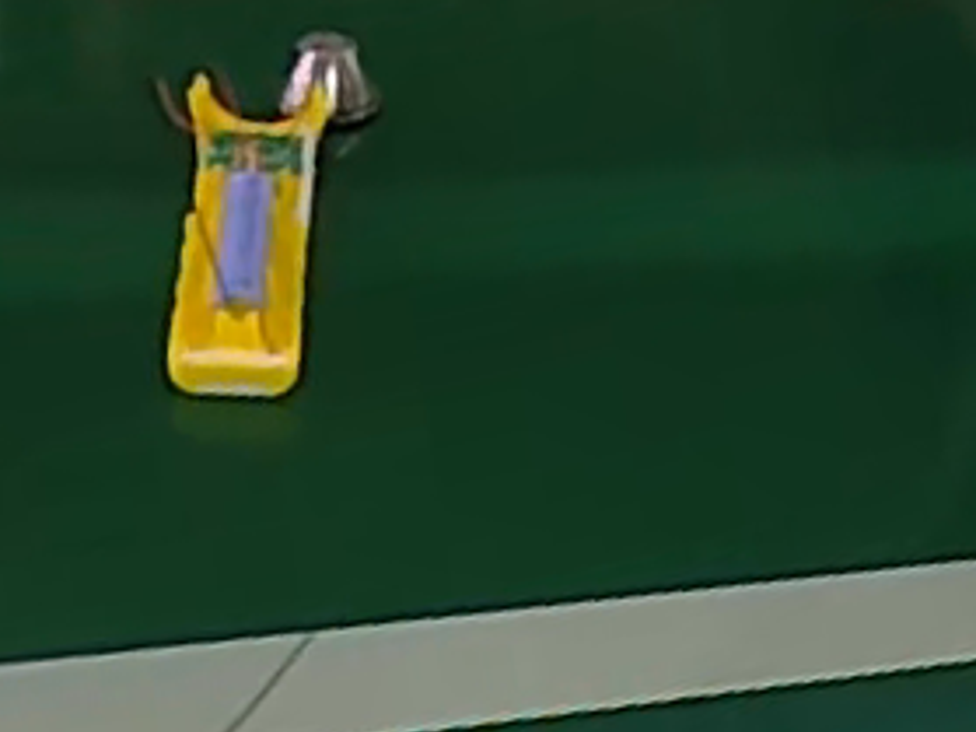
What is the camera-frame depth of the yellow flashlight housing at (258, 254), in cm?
71.9
